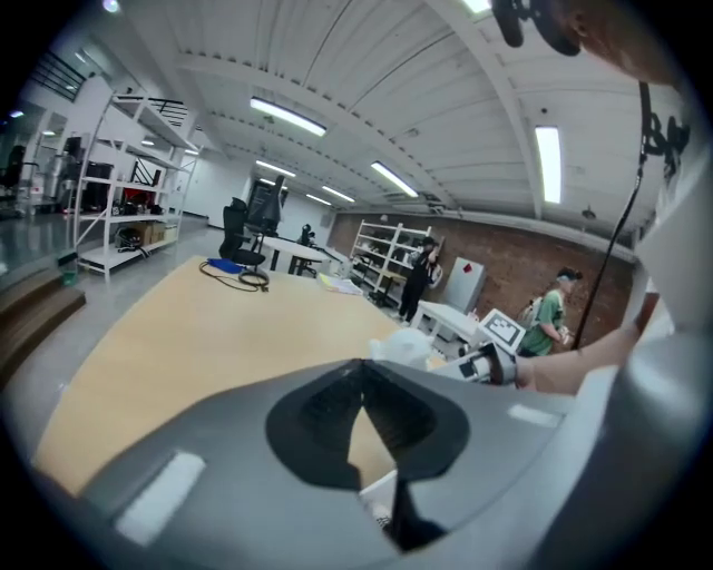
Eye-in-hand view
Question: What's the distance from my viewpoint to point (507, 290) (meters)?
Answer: Around 2.05m

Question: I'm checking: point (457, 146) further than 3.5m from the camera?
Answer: No

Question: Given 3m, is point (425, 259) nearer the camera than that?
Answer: Yes

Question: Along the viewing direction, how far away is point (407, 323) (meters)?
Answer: Around 2.47m

